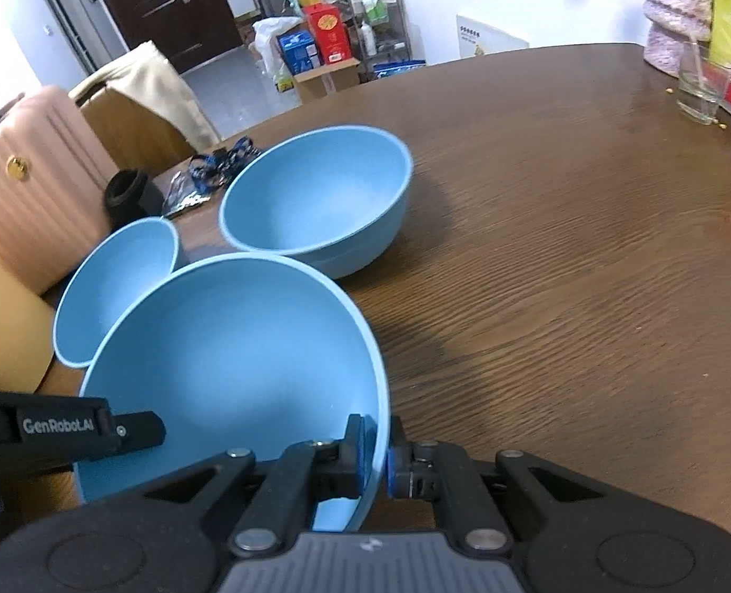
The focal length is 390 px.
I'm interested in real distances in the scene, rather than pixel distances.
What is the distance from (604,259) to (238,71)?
12.319 ft

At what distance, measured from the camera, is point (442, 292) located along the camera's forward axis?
0.282 m

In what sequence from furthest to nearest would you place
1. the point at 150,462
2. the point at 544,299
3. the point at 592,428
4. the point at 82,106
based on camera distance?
the point at 82,106
the point at 544,299
the point at 592,428
the point at 150,462

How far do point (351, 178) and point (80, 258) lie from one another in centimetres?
36.2

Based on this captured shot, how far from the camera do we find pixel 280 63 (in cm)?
184.5

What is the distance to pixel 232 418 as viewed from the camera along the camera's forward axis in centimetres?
17.9

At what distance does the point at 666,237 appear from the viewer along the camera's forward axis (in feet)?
0.874

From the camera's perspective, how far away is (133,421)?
140 mm

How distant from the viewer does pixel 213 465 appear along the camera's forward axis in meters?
0.078

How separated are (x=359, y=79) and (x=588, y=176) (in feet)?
5.711

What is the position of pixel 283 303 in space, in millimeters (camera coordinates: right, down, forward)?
(-35, 3, 167)

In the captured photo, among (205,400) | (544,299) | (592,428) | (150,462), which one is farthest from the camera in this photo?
(544,299)

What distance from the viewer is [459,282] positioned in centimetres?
28.3

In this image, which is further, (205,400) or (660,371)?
(660,371)

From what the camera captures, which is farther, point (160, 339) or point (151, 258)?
point (151, 258)

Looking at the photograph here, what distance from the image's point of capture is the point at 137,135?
0.553 metres

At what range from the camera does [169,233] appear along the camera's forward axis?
29.6 cm

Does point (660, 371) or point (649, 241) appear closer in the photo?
point (660, 371)

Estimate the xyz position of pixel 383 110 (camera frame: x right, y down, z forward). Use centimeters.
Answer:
(2.1, -23.7, 45.8)

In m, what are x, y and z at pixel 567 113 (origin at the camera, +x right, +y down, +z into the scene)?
(0.241, -0.227, 0.392)

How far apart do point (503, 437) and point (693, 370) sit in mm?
153

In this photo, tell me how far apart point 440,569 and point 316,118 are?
52.5 centimetres

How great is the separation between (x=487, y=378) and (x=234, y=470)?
7.59 inches
